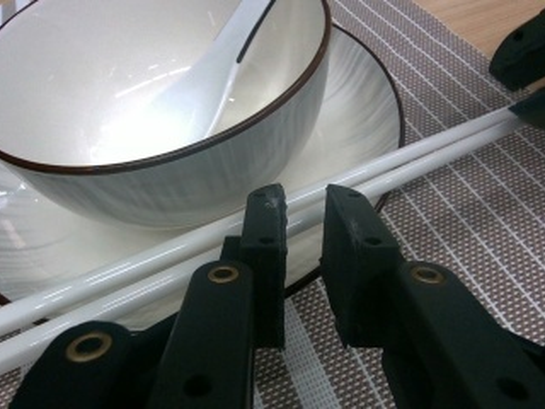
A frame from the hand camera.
<question>How far back from the lens is the white chopsticks at (421, 157)? Measure in centimeters.</question>
<answer>About 11.7cm.</answer>
<question>Can you see whether the plate at (368, 94) or the point at (302, 111) is farther from the camera?</question>
<answer>The plate at (368, 94).</answer>
<question>Which one is more in the foreground, the point at (103, 43) or the point at (438, 302)?</question>
<answer>The point at (438, 302).</answer>
<question>How far is the bowl at (111, 96) from me, looking through this camera? Measure in centimeters.</question>
<answer>About 15.3cm.</answer>
<question>Report the depth value at the point at (464, 190). Measure in centimeters.</question>
<answer>About 15.6cm.</answer>
